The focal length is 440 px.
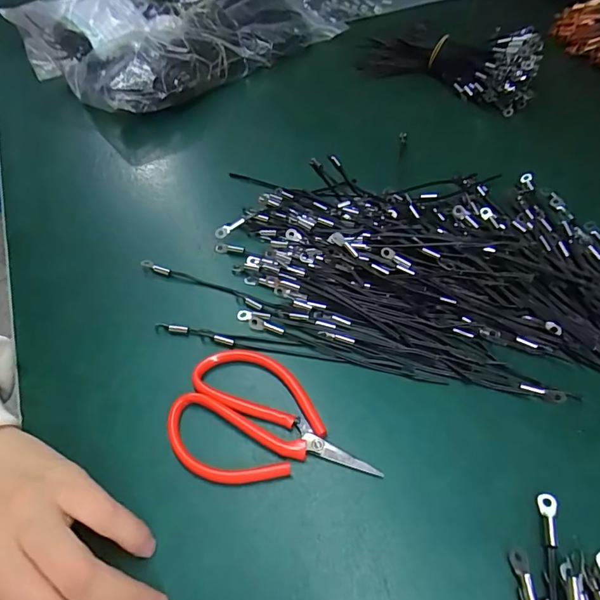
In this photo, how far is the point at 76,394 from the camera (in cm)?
26.4

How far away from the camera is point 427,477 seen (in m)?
0.230

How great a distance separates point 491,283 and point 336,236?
0.105 m

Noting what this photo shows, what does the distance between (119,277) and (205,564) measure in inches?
7.71

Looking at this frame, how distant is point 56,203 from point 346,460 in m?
0.303

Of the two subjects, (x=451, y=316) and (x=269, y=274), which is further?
(x=269, y=274)

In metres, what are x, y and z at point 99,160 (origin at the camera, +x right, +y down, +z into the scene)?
(-0.176, -0.122, 0.390)

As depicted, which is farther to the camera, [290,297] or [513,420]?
[290,297]

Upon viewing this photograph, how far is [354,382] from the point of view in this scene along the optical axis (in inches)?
10.29

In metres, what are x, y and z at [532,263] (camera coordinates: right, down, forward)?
(0.152, -0.024, 0.291)

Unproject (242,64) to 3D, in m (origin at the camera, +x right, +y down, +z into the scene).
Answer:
(-0.060, -0.245, 0.463)

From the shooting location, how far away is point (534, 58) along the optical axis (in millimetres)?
400

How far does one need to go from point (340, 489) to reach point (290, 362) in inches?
3.07

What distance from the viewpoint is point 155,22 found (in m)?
0.455

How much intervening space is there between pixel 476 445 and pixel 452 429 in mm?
14

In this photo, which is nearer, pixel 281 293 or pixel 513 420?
pixel 513 420

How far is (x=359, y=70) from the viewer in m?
0.494

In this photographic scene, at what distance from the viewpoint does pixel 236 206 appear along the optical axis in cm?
35.1

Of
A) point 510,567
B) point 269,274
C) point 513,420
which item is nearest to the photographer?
point 510,567

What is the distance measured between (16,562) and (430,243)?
27.4cm

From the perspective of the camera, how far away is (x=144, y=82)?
1.304 feet

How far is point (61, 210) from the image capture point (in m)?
0.356

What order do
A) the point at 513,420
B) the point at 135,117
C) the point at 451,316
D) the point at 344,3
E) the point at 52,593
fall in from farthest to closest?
1. the point at 344,3
2. the point at 135,117
3. the point at 451,316
4. the point at 513,420
5. the point at 52,593
